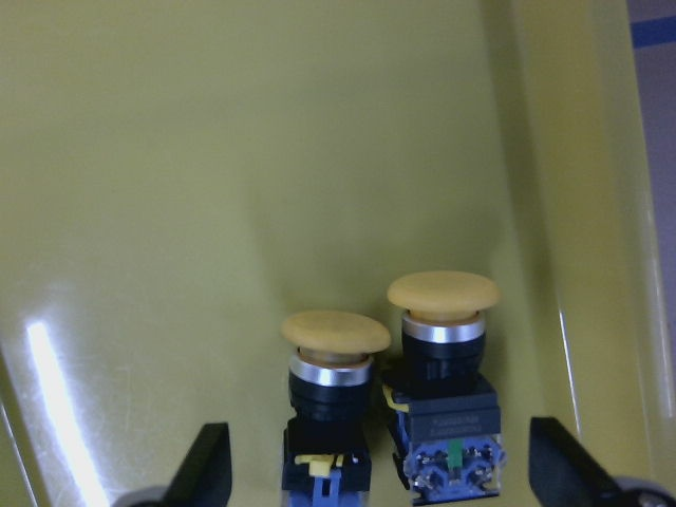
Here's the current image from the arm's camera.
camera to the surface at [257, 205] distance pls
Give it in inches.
7.1 in
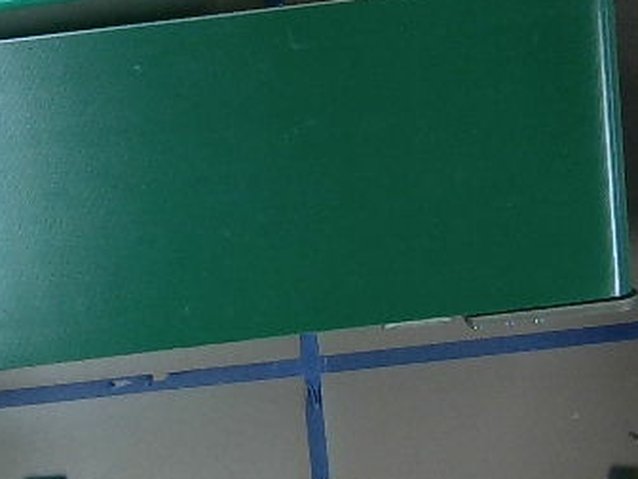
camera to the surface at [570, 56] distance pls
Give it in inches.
15.5 in
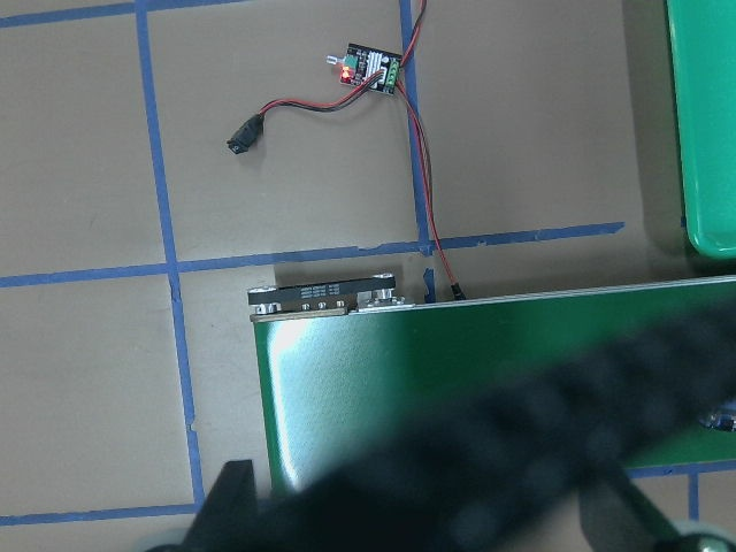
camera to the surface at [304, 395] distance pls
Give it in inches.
17.3 in
